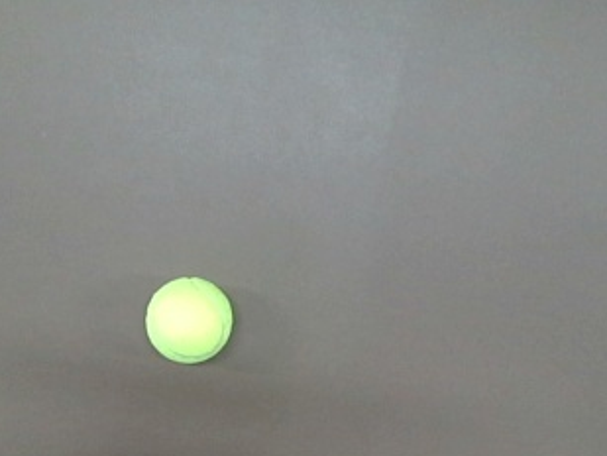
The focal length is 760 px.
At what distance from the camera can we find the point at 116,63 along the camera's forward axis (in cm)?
59.8

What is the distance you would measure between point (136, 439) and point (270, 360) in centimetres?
13.0

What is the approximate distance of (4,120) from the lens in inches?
23.46

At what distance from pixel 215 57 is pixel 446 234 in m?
0.227

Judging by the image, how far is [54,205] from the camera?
60.0 cm

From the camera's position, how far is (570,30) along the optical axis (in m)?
0.611

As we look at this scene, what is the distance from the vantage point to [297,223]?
23.96 inches

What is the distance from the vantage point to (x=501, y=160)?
0.613 m

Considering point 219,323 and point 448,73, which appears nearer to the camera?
point 219,323

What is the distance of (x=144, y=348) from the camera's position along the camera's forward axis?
0.607 metres

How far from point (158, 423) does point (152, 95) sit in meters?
0.263

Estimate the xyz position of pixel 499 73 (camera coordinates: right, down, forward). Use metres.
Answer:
(0.148, -0.115, 0.611)

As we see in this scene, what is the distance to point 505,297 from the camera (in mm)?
617

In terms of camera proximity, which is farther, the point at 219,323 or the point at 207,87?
the point at 207,87

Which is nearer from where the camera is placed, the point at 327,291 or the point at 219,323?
the point at 219,323

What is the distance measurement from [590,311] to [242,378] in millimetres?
283

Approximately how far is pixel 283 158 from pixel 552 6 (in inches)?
9.08

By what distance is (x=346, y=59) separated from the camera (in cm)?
60.5

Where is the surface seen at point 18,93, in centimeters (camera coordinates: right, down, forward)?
(-22.4, -10.5, 59.6)

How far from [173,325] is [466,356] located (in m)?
0.238

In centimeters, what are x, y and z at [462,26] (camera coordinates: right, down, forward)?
(11.9, -15.0, 60.8)
